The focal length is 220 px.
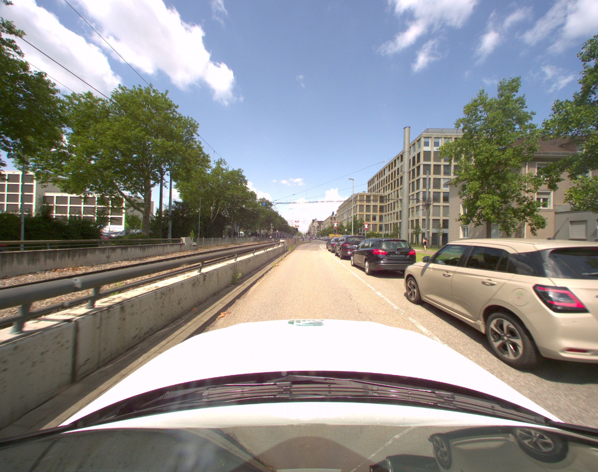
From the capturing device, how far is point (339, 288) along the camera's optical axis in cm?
649

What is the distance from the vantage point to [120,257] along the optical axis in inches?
525

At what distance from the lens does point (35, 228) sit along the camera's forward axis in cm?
1751

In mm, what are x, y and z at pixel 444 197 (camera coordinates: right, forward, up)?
(38316, 60705, 10082)

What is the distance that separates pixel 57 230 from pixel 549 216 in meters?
46.0

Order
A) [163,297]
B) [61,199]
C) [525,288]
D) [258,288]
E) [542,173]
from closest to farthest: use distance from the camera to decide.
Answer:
[525,288]
[163,297]
[258,288]
[542,173]
[61,199]

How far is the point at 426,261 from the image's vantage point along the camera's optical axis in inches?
181

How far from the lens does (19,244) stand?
870 centimetres

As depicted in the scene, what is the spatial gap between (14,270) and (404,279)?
1360 centimetres

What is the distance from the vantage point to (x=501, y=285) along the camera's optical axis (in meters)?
2.75

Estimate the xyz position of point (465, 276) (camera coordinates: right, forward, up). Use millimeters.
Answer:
(2459, 3393, -625)

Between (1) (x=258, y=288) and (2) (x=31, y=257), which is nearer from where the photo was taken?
(1) (x=258, y=288)

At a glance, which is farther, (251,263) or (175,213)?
(175,213)

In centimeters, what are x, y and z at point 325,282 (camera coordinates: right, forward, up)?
(74, 725, -153)

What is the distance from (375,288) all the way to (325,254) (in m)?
12.4

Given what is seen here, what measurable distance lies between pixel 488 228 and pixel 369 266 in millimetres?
19605

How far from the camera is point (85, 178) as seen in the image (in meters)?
22.1

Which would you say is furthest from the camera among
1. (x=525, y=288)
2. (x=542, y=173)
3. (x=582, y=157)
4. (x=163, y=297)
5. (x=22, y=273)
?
(x=542, y=173)

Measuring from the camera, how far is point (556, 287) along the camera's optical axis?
2340 millimetres

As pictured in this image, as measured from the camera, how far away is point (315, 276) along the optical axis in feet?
27.4

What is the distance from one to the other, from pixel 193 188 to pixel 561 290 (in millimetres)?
49652

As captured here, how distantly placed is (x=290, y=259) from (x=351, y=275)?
21.9ft

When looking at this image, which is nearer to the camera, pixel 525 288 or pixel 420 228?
pixel 525 288
